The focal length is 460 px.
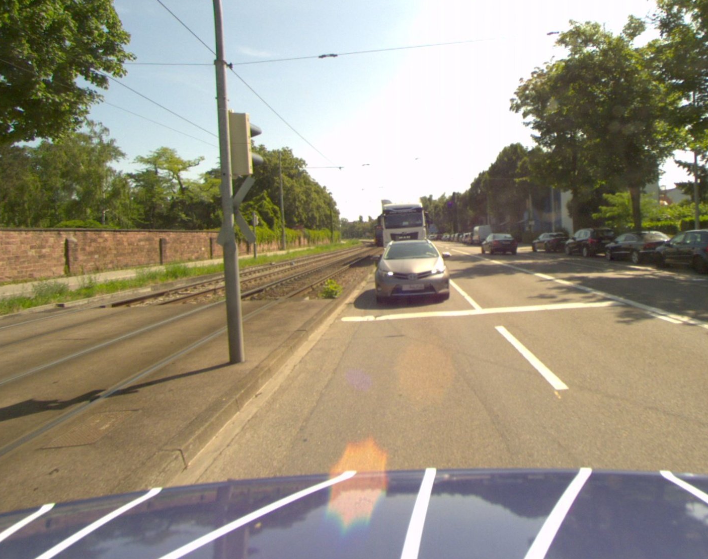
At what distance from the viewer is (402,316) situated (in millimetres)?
9553

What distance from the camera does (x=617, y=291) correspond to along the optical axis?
34.6 feet

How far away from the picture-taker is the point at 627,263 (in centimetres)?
1957

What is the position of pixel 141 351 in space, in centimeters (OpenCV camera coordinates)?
(-301, 102, 756)

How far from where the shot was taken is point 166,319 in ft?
34.1

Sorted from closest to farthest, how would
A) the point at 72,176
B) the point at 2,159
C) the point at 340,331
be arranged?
the point at 340,331
the point at 72,176
the point at 2,159

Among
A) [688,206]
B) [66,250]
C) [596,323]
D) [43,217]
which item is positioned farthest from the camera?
[43,217]

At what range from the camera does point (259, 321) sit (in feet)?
30.7

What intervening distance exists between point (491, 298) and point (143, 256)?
71.1 feet

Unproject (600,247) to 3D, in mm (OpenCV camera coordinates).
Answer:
(13463, -1670, 22796)

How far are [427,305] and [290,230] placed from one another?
165ft

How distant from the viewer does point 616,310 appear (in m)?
8.18

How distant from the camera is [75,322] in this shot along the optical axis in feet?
35.5

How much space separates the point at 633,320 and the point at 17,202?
186 ft

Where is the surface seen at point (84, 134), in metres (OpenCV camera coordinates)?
(-23.78, -13.40, 45.81)

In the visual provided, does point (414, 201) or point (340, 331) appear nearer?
point (340, 331)

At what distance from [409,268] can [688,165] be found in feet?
142

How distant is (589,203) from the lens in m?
37.5

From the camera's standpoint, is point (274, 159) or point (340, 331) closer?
point (340, 331)

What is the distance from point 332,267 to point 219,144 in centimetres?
2149

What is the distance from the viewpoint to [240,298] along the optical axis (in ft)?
47.6

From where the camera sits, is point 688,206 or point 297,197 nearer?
point 688,206

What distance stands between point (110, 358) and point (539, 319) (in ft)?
22.4
